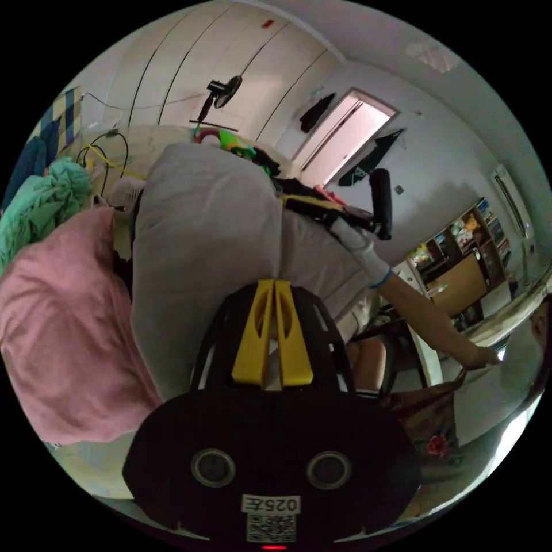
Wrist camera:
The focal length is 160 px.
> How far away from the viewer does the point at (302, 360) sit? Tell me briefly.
Looks like 6.6 cm.
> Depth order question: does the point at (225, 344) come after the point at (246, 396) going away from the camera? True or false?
true
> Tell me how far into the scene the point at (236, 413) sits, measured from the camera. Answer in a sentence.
It's roughly 4.2 cm from the lens.
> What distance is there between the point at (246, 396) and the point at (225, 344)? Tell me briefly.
3.0 cm or so.
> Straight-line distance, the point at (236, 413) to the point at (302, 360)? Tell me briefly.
About 3.6 cm.
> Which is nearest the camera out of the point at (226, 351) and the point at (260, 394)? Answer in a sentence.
The nearer one is the point at (260, 394).
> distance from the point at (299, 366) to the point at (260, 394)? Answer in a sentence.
I'd say 2.2 cm.
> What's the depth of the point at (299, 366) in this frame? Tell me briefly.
6.4 cm, roughly.
